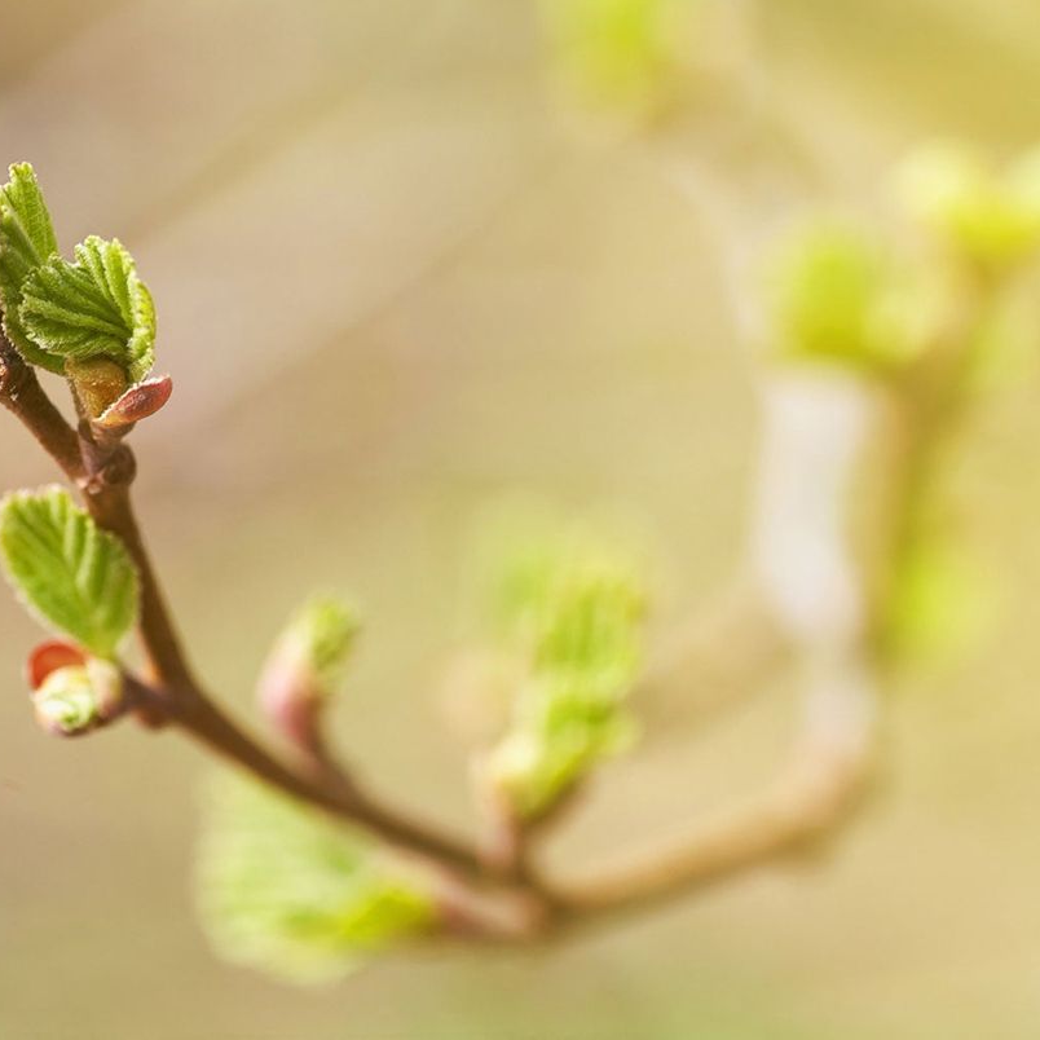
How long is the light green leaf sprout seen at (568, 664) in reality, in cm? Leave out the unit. 2.4
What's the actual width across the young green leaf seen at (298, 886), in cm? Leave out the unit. 1.5
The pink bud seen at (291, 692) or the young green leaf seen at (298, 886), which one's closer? pink bud
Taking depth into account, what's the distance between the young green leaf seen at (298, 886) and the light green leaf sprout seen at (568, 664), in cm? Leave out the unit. 3.5
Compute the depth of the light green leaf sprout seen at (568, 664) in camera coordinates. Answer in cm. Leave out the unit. 17.3
